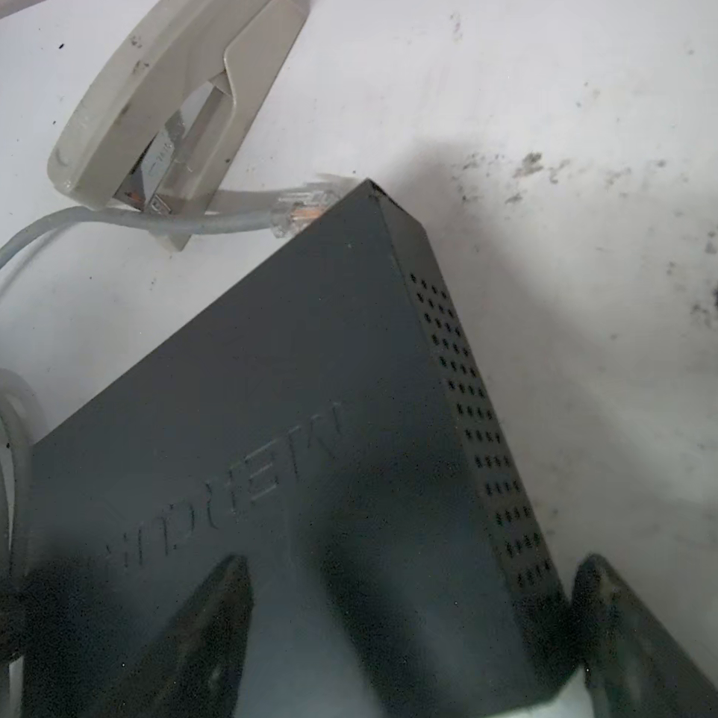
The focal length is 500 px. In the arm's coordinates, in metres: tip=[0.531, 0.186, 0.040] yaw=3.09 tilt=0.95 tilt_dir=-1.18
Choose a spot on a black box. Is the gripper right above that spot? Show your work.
Black box: pixel (298, 441)
Spot straight below the gripper: (407, 578)
Error right in the picture ≈ -0.028 m
Error up in the picture ≈ 0.025 m
Picture right, in the arm's axes = (cos(yaw), sin(yaw)) = (cos(3.09), sin(3.09)) = (-0.999, 0.052)
Picture up, in the arm's axes = (-sin(yaw), cos(yaw)) = (-0.052, -0.999)
Move = error right × picture right + error up × picture up = -0.028 × (-0.999, 0.052) + 0.025 × (-0.052, -0.999) = (0.027, -0.026) m
Target = tip + move = (0.531, 0.186) + (0.027, -0.026) = (0.558, 0.160) m
Distance to move = √(0.027² + (-0.026)²) = 0.037 m
Lined up (within 0.02 m)? 0.037 ≥ 0.02, so no
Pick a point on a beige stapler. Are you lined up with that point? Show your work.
Beige stapler: pixel (148, 158)
Spot straight below the gripper: (407, 578)
Error right in the picture ≈ -0.107 m
Error up in the picture ≈ 0.123 m
Picture right, in the arm's axes = (cos(yaw), sin(yaw)) = (cos(3.09), sin(3.09)) = (-0.999, 0.052)
Picture up, in the arm's axes = (-sin(yaw), cos(yaw)) = (-0.052, -0.999)
Move = error right × picture right + error up × picture up = -0.107 × (-0.999, 0.052) + 0.123 × (-0.052, -0.999) = (0.100, -0.128) m
Target = tip + move = (0.531, 0.186) + (0.100, -0.128) = (0.631, 0.058) m
Distance to move = √(0.100² + (-0.128)²) = 0.162 m
Lined up (within 0.02 m)? 0.162 ≥ 0.02, so no
